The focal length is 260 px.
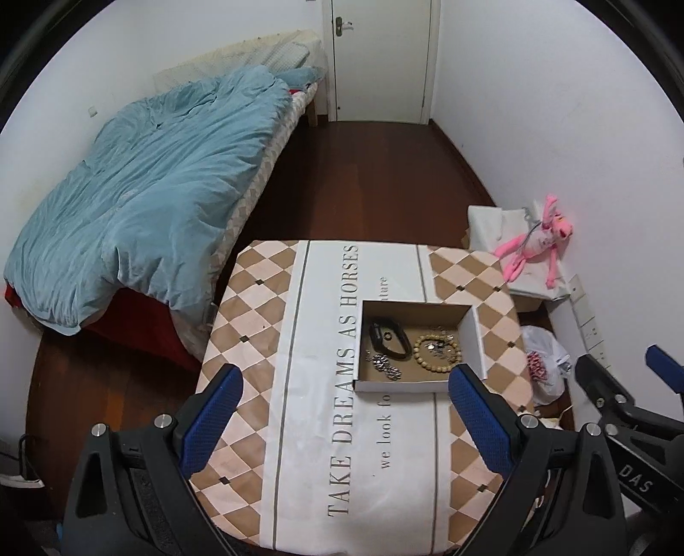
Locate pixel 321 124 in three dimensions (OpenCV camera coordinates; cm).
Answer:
(-20.2, -150.7, 203.3)

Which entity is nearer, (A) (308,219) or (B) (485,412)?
(B) (485,412)

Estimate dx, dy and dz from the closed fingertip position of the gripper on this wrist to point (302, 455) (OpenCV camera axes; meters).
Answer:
(-0.058, 0.197, 0.185)

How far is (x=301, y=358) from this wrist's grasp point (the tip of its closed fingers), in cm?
28.8

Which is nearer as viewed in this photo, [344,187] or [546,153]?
[546,153]

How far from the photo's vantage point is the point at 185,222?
0.42m

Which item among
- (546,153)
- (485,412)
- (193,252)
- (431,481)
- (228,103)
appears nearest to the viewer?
(485,412)

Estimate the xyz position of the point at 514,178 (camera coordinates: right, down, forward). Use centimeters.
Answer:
(82.0, -54.0, 98.8)

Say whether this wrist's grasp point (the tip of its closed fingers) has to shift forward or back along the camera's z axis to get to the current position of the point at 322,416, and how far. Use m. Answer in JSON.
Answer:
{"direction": "forward", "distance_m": 0.219}

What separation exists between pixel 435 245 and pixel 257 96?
3.753 ft

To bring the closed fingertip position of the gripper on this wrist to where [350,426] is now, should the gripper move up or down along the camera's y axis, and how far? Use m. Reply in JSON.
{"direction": "down", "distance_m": 0.158}

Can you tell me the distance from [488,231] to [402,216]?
18.62 inches

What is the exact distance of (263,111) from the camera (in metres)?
0.80

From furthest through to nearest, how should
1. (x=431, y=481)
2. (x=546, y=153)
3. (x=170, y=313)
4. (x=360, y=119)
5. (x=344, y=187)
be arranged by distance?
(x=360, y=119), (x=344, y=187), (x=546, y=153), (x=170, y=313), (x=431, y=481)

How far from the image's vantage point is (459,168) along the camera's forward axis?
62.40 inches

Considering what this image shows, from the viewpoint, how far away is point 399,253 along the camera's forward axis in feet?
1.71

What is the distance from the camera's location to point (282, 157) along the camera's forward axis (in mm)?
1656

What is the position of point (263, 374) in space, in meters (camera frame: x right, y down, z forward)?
(-0.126, 0.131, 0.385)

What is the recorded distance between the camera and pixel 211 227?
49.7 centimetres

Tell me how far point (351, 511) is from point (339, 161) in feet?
5.79

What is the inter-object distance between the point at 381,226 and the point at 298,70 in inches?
53.42

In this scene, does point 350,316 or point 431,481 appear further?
point 350,316

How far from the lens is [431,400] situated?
35.7cm

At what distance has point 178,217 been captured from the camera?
41.5 centimetres

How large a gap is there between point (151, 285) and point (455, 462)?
589 millimetres

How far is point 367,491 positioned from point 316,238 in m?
1.05

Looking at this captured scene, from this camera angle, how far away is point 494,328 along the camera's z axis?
1.374 ft
